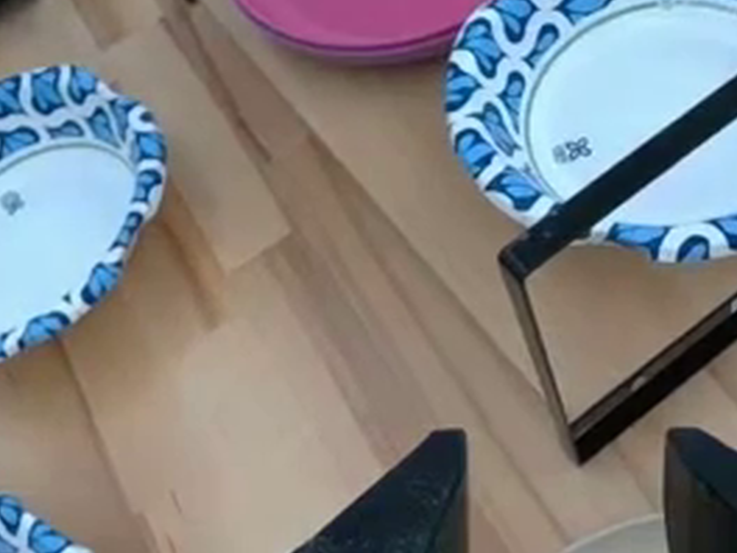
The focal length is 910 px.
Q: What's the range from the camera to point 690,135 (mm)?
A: I'd say 241 millimetres.
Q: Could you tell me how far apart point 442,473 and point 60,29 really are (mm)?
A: It comes to 611 millimetres.
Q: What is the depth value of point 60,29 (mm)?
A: About 636 millimetres.
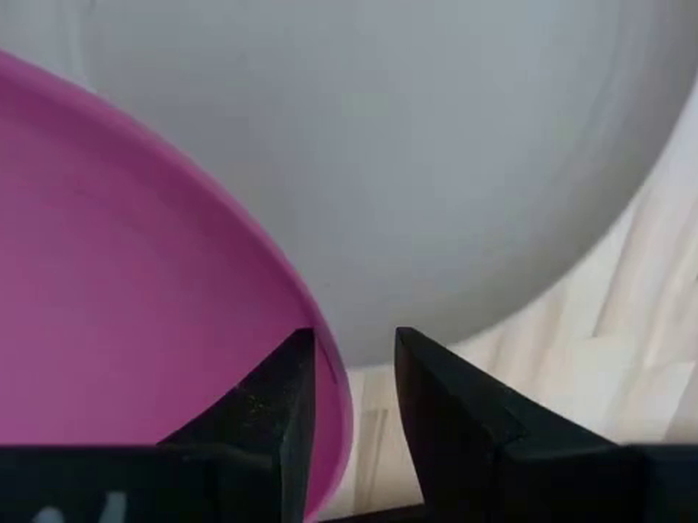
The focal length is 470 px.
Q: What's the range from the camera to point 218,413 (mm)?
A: I'd say 65 millimetres.
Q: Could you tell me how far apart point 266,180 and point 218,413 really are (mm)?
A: It comes to 103 millimetres.
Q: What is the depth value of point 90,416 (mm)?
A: About 135 millimetres.
